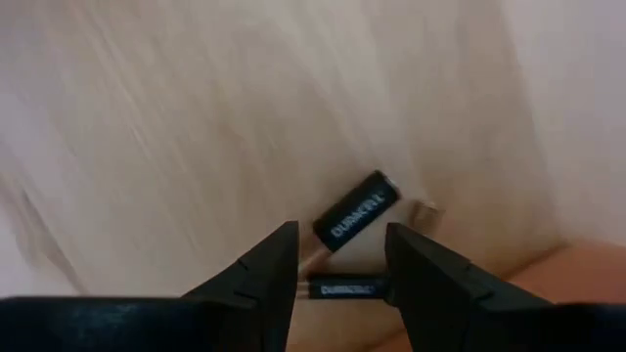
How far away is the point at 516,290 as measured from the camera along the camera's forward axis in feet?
0.205

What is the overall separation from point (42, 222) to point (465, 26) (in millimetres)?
173

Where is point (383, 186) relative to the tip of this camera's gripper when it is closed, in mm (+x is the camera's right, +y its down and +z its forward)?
(14, -15, 4)

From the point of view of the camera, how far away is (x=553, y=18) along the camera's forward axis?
115 mm

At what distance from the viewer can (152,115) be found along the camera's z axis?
115 millimetres

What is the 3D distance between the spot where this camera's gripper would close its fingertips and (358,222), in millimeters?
7

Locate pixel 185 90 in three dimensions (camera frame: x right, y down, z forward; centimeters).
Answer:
(-4.6, -3.1, 11.4)

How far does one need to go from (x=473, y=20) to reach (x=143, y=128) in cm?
12.6

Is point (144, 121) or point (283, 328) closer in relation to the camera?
point (283, 328)

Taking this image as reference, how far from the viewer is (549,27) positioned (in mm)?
116

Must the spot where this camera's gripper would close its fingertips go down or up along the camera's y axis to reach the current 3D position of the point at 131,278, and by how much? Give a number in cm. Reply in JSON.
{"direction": "down", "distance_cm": 2.1}

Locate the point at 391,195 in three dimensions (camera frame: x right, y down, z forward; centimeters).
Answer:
(2.8, 0.6, 11.3)

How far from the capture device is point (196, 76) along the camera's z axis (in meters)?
0.113

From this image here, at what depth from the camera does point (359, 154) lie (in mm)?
120

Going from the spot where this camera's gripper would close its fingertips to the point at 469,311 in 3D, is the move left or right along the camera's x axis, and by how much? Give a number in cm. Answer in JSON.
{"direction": "right", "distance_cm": 1.9}

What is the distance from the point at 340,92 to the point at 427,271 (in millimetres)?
69

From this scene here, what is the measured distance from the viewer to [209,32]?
0.363 ft

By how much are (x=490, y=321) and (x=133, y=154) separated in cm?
12.0

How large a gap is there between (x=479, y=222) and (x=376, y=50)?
0.259 feet

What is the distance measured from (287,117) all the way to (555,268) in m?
0.118

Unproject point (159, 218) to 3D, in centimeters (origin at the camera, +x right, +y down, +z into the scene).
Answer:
(-5.9, 1.6, 12.1)

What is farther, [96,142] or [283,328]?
[96,142]

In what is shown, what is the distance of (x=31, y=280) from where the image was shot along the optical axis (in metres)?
0.123

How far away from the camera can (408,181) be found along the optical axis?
0.123 metres

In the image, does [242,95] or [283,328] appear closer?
[283,328]
